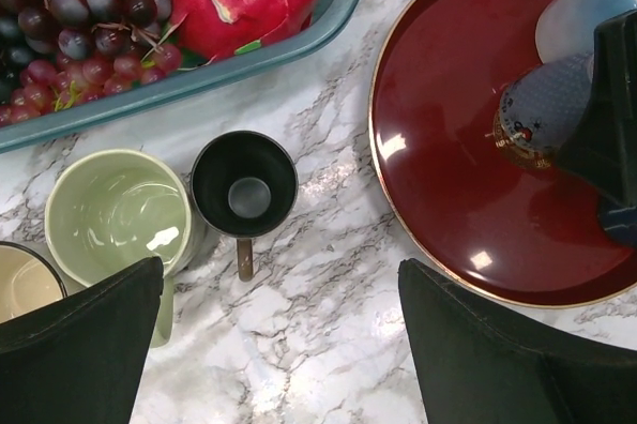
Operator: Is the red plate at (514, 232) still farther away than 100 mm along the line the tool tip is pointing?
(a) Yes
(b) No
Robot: (a) Yes
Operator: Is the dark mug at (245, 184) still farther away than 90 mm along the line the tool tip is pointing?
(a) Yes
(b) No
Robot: (a) Yes
